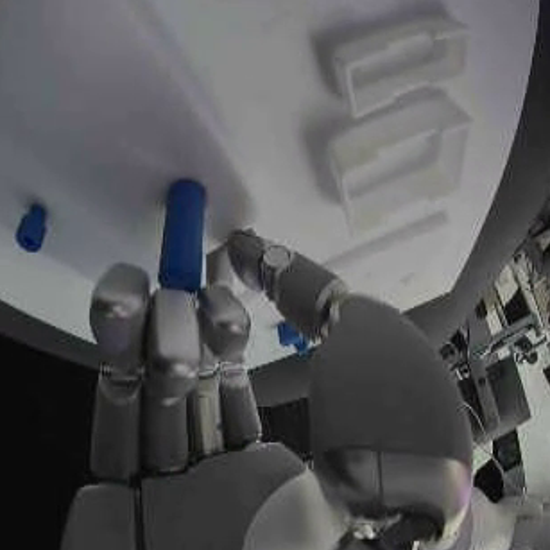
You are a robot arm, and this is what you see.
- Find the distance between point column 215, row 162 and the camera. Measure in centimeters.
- approx. 9.9 cm
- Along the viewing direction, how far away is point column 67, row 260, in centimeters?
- approx. 11.1 cm
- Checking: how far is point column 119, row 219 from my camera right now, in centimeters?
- approx. 10.5 cm
